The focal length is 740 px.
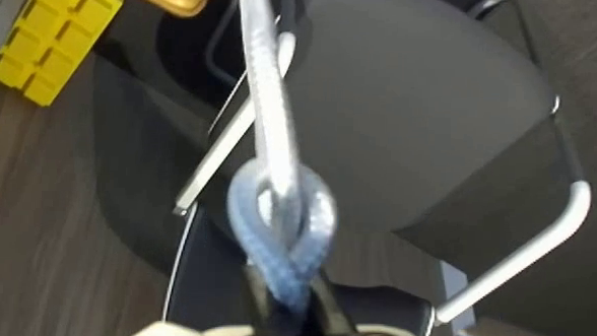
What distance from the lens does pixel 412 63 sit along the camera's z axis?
4.340 feet

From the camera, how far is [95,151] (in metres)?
1.604

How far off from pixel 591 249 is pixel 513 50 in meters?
1.173

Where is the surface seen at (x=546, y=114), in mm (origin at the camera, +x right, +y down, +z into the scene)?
(411, -87, 1385)

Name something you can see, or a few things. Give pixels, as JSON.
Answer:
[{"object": "white rope", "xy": [265, 72]}]

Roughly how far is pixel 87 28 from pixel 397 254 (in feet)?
4.431

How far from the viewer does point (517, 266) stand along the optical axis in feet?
4.272

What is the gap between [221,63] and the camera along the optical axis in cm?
183.8

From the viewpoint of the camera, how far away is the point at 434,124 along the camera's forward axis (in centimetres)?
139.2

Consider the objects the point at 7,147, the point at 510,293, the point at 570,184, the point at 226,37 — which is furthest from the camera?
the point at 510,293

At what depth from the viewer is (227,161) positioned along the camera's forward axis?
1172 mm

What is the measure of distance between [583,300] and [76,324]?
1.751 metres

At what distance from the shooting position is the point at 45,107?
61.79 inches

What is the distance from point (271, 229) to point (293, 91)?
119.1 cm

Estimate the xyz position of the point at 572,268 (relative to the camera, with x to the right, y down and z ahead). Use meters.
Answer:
(0.804, 0.309, 2.410)

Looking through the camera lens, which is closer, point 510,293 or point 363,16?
point 363,16

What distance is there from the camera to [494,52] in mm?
1331

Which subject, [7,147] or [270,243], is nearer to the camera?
[270,243]
